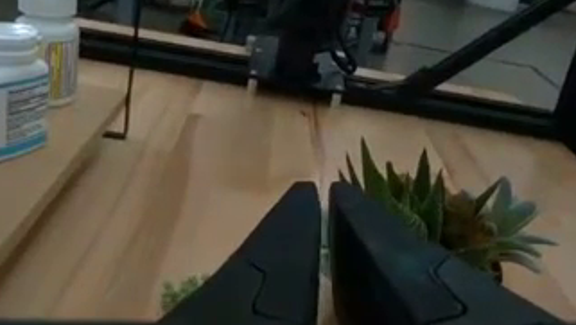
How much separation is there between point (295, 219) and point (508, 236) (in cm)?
27.9

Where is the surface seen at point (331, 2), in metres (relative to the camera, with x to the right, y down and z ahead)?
(0.044, -0.163, 0.584)

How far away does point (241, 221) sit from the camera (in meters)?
0.456

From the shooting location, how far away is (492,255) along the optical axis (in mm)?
323

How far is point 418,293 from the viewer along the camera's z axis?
6.7 cm

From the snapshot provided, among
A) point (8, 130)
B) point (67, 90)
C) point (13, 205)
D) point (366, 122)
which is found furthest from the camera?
point (366, 122)

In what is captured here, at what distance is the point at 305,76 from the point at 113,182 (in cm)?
34.2

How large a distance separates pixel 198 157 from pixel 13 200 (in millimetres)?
211

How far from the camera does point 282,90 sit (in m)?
0.755

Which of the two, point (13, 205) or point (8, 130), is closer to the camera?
point (13, 205)

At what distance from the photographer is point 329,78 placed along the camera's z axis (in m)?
0.746

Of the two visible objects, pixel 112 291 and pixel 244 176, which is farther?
pixel 244 176

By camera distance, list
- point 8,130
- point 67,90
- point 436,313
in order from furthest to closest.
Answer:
1. point 67,90
2. point 8,130
3. point 436,313

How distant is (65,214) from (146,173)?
0.298 ft

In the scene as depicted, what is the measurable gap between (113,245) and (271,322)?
0.358 meters

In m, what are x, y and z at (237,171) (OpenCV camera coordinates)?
(-0.046, 0.007, 0.530)

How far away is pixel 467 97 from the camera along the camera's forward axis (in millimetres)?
800

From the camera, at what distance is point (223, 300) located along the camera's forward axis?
0.210ft

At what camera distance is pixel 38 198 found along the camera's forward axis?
0.351m

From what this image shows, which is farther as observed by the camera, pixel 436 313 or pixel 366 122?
pixel 366 122

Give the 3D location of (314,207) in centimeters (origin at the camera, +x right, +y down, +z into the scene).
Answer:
(0.4, 0.7, 9.5)

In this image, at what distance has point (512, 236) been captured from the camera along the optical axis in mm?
337

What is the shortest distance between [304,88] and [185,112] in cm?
18.3
